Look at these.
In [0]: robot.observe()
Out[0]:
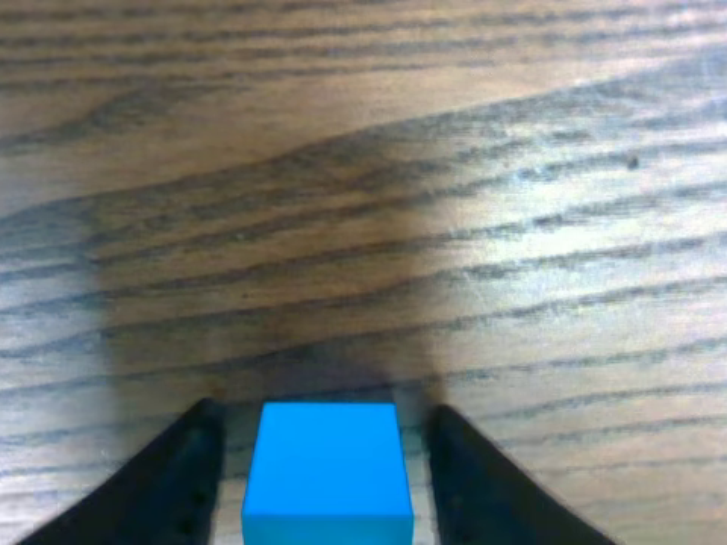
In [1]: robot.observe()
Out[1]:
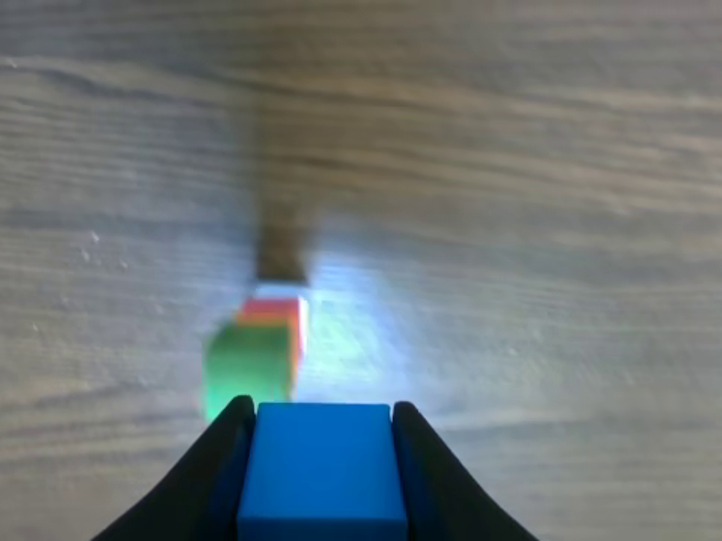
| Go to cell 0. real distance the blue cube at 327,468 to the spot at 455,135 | 6 centimeters |
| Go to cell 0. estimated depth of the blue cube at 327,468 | 8 centimeters |
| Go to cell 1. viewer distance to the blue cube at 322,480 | 7 centimeters |
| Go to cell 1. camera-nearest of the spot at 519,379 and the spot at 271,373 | The spot at 271,373 |
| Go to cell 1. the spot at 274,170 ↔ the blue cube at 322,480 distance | 19 centimeters |
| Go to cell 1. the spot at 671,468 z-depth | 28 centimeters |
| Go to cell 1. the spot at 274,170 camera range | 24 centimeters |
